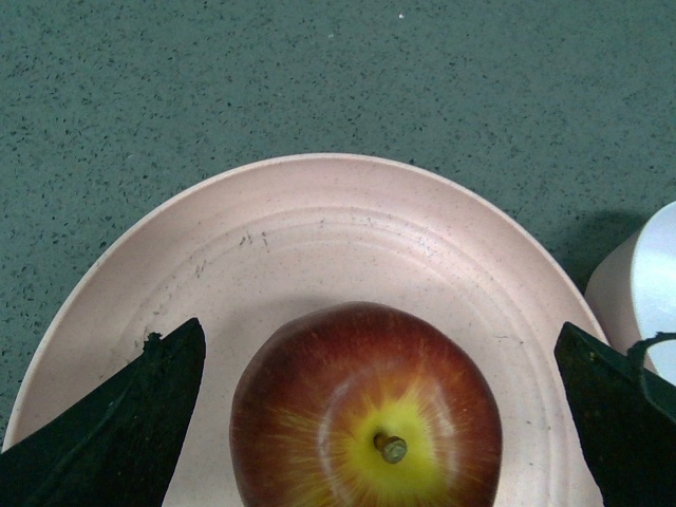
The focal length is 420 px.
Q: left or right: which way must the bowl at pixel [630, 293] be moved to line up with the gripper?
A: left
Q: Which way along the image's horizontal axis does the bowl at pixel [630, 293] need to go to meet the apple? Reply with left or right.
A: left
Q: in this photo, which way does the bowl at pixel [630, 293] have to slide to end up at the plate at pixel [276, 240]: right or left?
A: left
